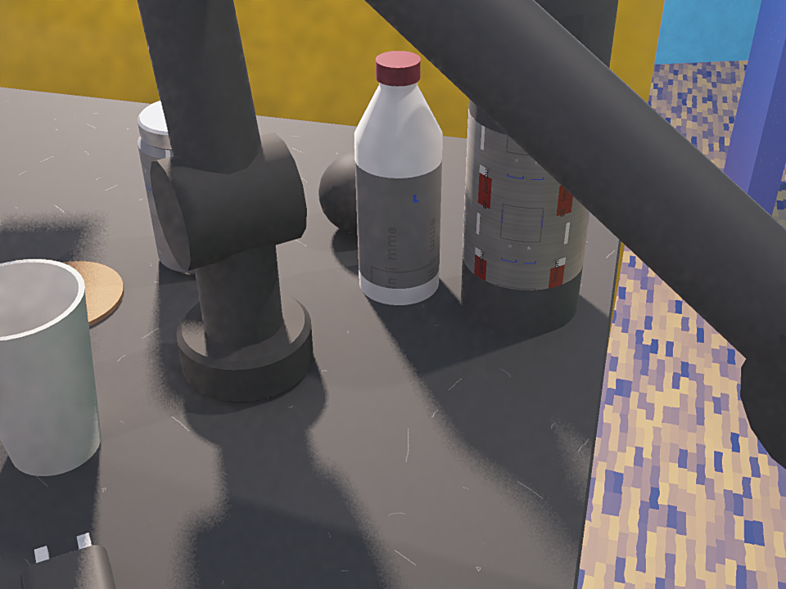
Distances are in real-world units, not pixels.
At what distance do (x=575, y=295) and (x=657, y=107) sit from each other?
270.1cm

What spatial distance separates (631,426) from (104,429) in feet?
4.88

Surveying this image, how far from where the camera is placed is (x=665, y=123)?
409 mm

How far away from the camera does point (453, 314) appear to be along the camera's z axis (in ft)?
2.25

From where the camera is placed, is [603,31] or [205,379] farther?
[205,379]

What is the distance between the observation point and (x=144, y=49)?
1.14 meters

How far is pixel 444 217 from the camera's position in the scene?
2.632 ft

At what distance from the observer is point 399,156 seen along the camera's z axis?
0.62 metres

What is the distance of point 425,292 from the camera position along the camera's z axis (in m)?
0.70

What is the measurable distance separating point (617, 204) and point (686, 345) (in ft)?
5.95

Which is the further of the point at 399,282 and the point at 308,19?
the point at 308,19

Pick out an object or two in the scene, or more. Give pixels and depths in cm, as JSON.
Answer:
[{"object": "cup", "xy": [46, 368], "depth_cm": 50.7}]

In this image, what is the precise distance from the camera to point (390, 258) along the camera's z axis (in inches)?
26.51

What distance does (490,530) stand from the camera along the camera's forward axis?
0.52 metres

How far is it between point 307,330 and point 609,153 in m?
0.28

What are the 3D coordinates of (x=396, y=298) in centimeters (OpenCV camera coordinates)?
(0.3, 0.3, 69.4)

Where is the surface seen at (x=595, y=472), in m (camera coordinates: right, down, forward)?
(0.394, 0.346, 1.801)

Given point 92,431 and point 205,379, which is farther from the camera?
point 205,379
